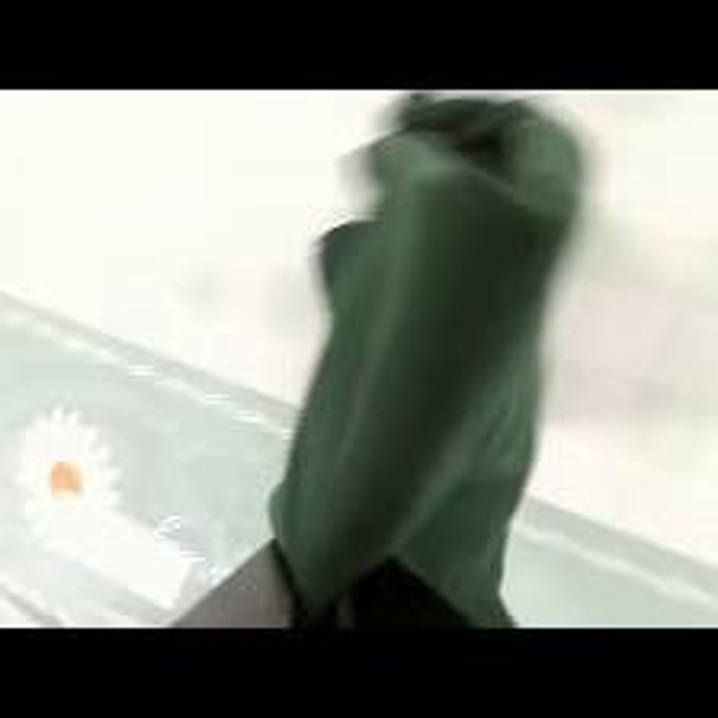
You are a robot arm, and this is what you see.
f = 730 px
- So how far is pixel x=68, y=142 from pixel x=120, y=443 (m)?
- Approximately 0.234 metres.
- Distance from pixel x=190, y=517 to pixel x=155, y=389 (m)?
- Approximately 0.100 metres.
- Give me the direct distance from pixel x=62, y=472 to pixel x=293, y=248. (in m)
- Approximately 0.291 metres.
- Camera-wise, pixel x=68, y=142 or pixel x=293, y=248, which is closer?
- Pixel x=293, y=248.
- is pixel x=155, y=389 further away than 0.7 metres from cam
Answer yes or no.
- No.
